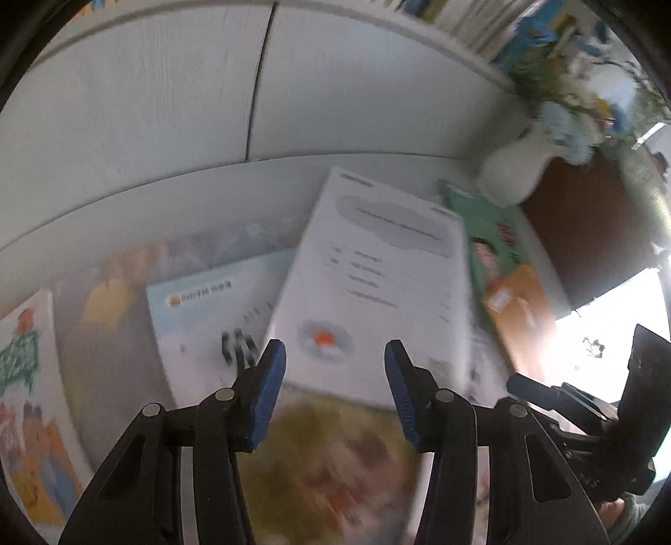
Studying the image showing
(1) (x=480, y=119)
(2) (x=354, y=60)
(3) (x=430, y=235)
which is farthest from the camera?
(1) (x=480, y=119)

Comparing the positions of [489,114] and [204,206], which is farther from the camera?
[489,114]

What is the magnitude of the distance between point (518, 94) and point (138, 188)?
0.492 metres

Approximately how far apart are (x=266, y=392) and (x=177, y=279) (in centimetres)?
12.4

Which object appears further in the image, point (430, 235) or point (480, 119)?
point (480, 119)

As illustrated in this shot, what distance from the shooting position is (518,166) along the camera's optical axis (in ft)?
0.923

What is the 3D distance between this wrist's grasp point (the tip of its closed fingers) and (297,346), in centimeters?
4.2

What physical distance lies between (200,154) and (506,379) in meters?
0.362

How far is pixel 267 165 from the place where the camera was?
244 millimetres

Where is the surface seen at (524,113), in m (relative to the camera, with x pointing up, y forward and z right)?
(0.243, 0.240, 0.281)

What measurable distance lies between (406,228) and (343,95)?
5.72 inches

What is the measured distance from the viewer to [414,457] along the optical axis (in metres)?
0.152

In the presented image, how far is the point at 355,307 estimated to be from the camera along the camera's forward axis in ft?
0.624

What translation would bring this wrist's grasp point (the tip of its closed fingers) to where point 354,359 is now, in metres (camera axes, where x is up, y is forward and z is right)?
(-0.020, 0.041, 0.015)

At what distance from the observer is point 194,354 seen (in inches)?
5.69

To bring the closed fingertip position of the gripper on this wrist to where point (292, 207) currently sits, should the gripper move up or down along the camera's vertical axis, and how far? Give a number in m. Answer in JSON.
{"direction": "up", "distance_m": 0.100}

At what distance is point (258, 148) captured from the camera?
0.740 feet

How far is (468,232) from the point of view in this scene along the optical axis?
0.284 meters

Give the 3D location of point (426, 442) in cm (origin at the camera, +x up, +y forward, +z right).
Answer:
(-4.8, 6.1, 2.8)

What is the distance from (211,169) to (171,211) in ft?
0.209

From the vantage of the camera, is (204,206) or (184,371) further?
(204,206)

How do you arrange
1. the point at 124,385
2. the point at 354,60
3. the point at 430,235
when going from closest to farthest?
the point at 124,385
the point at 354,60
the point at 430,235

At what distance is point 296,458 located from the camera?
13.4cm

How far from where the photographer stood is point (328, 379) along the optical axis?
0.161 metres

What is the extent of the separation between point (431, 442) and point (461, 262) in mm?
221

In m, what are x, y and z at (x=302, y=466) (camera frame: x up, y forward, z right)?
(-0.118, 0.132, -0.019)

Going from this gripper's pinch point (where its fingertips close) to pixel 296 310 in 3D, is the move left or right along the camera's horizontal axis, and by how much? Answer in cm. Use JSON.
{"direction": "left", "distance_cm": 2.4}
